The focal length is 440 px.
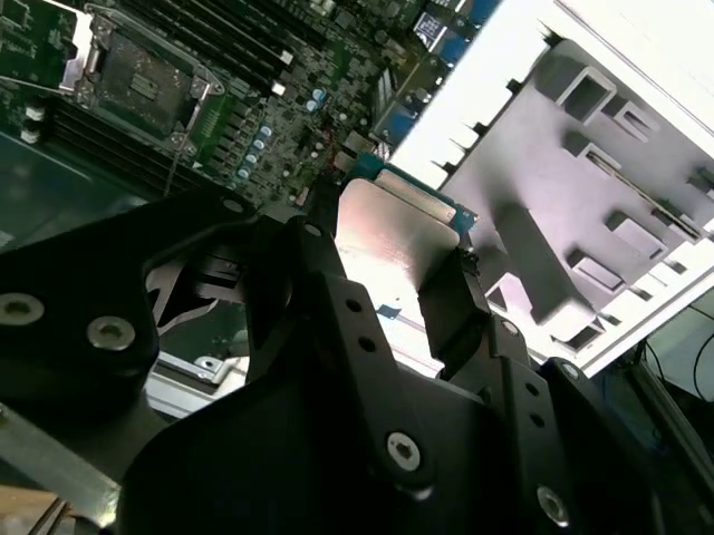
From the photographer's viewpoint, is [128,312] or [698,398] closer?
[128,312]

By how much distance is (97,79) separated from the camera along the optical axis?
321mm

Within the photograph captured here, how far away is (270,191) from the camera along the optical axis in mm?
370

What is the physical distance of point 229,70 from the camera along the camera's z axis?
31.8cm

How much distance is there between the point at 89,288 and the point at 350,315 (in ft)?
0.142

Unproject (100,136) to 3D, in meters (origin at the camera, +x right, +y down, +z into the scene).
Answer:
(-0.200, -0.102, 0.346)

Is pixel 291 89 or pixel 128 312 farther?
pixel 291 89

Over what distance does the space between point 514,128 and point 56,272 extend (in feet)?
1.148

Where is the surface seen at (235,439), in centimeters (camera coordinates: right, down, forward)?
(-1.7, 2.4, 6.2)

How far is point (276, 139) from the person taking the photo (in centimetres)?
34.6

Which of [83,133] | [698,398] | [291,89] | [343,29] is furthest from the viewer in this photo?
[698,398]

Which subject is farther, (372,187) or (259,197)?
(259,197)

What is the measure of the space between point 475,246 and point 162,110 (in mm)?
288

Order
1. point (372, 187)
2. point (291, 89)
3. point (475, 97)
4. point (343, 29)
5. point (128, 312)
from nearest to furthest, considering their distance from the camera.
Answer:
point (128, 312), point (372, 187), point (475, 97), point (343, 29), point (291, 89)

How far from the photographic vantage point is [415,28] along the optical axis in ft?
0.978

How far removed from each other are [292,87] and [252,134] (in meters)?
0.049

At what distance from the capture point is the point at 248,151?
35.1 cm

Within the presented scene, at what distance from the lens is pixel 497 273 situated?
0.390 metres

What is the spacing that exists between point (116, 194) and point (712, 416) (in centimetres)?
211.5

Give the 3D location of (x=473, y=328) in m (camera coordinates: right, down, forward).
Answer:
(0.033, 0.018, 0.124)

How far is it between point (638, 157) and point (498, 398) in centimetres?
35.8

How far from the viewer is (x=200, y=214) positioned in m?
0.097

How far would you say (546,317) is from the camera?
0.278 m
